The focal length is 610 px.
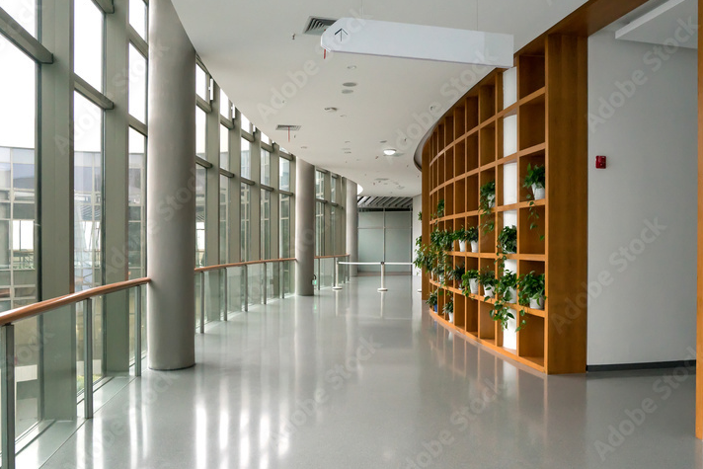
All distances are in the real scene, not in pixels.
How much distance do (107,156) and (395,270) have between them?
2470 cm

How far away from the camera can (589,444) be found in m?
3.89

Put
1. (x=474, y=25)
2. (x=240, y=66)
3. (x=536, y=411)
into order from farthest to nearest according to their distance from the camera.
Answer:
(x=240, y=66), (x=474, y=25), (x=536, y=411)

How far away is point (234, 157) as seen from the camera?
1165 centimetres

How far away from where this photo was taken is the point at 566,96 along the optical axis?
5.99 metres

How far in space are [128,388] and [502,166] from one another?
15.6 ft

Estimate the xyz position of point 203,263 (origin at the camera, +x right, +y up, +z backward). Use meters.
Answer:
(-2.37, -0.47, -9.86)

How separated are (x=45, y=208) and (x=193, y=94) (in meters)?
2.13

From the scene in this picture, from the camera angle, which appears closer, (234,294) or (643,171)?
(643,171)

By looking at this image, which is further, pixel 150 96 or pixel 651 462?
pixel 150 96

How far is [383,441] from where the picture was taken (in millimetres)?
4000

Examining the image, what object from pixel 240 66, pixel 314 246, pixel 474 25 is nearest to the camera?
pixel 474 25

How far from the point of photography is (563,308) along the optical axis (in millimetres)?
5956

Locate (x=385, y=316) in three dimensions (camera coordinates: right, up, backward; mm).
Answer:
(634, -1523, -11191)

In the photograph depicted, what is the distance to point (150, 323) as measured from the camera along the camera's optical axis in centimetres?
628

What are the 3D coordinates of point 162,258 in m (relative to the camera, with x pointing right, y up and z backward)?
(-1.92, -0.25, -6.26)

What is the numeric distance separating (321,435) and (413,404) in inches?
42.1

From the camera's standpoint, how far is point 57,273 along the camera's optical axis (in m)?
4.95

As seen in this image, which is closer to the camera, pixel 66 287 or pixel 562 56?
pixel 66 287

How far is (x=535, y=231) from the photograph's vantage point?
6579 mm

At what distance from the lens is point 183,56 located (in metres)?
6.33

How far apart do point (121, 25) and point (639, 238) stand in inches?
228

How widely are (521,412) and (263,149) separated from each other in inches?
417
